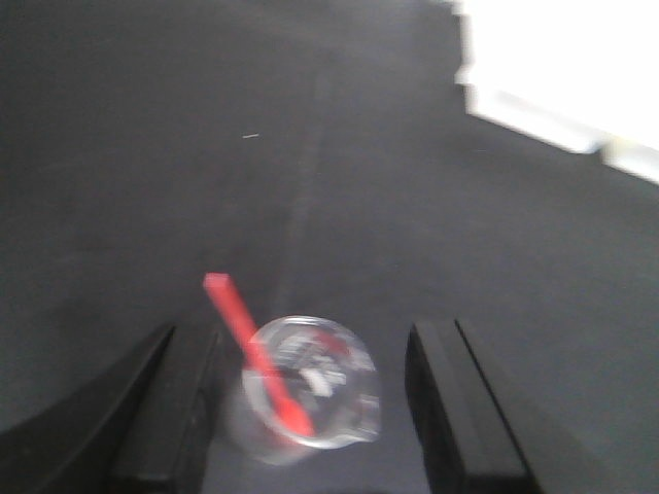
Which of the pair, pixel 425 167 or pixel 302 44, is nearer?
pixel 425 167

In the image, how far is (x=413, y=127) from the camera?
47.3cm

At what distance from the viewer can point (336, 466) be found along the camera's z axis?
11.27 inches

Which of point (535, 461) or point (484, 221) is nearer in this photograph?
point (535, 461)

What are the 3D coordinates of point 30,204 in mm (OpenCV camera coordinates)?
(-175, -11, 310)

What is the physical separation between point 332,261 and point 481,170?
194mm

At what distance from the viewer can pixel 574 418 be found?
1.168 feet

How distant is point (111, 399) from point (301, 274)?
26.8 cm

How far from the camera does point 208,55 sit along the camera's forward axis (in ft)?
1.429

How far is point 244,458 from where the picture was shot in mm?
272

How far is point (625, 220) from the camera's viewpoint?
50.0 cm

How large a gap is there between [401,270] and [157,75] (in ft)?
0.799

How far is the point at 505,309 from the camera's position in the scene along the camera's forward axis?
0.389 metres

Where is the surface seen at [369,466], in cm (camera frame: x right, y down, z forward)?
(2.9, 13.9, 29.2)

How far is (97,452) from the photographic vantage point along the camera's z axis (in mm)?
70

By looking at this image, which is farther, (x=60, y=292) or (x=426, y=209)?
(x=426, y=209)

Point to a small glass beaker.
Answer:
[309, 385]

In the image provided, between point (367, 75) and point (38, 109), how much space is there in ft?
0.939

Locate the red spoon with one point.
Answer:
(253, 351)
